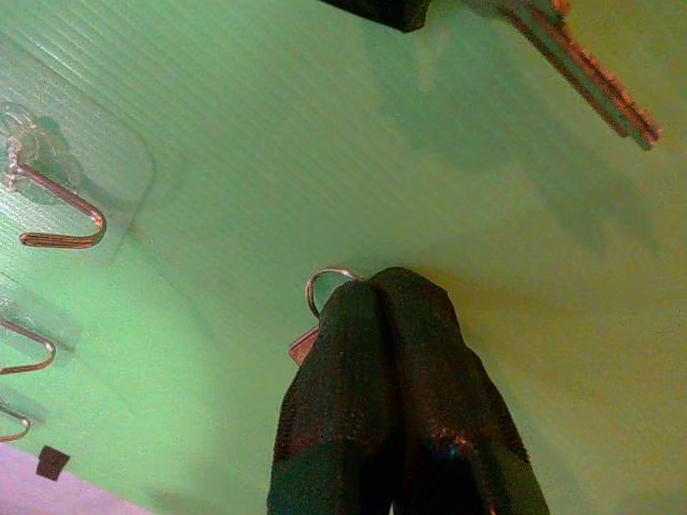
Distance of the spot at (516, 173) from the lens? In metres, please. 0.083 metres
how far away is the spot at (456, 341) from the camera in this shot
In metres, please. 0.075 metres
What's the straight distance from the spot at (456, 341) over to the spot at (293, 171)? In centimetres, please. 4.8 centimetres
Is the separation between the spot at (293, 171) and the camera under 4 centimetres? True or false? False
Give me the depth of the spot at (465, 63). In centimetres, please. 7.3 centimetres
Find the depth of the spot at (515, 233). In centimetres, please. 9.0 centimetres
